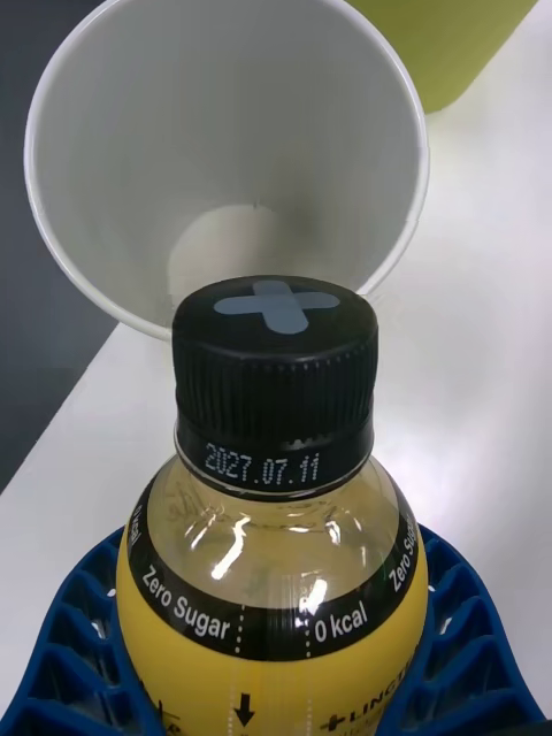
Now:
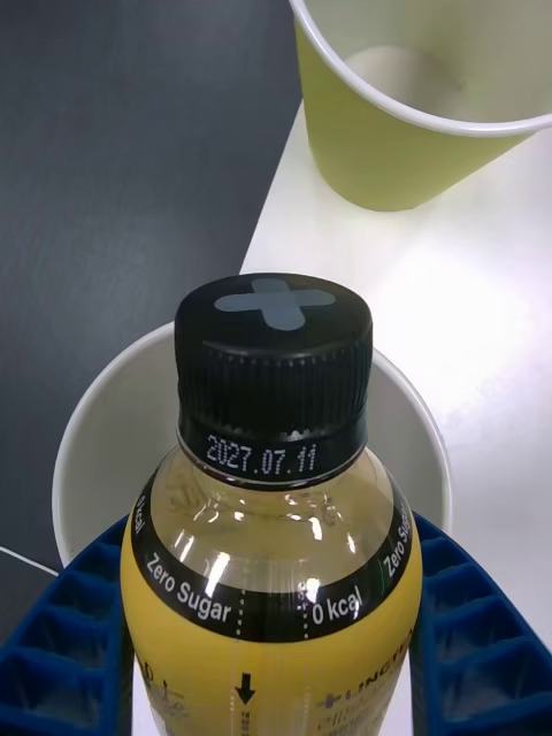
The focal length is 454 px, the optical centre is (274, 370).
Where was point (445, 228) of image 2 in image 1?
[444, 140]
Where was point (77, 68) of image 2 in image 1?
out of view
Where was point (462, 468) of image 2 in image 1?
[426, 362]
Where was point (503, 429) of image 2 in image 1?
[470, 332]
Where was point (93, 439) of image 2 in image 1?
[88, 84]
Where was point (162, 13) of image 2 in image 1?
out of view
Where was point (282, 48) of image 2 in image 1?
out of view
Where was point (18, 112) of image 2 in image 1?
out of view
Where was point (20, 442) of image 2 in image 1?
out of view
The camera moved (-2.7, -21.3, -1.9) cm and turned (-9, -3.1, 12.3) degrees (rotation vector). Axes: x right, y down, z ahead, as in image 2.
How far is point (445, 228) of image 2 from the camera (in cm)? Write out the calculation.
Match in image 1: (444, 140)
Lens distortion: small
Corrected for the turn = (444, 140) rotated by (9, 3.1, -12.3) degrees = (424, -4)
Shift in y = -4 - 228 = -232 px
Pixels from centre = -4 - 370 = -374 px
Depth = (focal length * move down - pixels from centre * move ahead) / shift = (454 * (-21.3) - (-374) * (-1.9)) / (-232) = (-9670.2 - 710.6) / (-232) = -10380.8 / (-232) = 44.7 cm
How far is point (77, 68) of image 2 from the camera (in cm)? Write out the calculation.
Match in image 1: out of view, so can't triangulate
Depth ≈ 46.2 cm
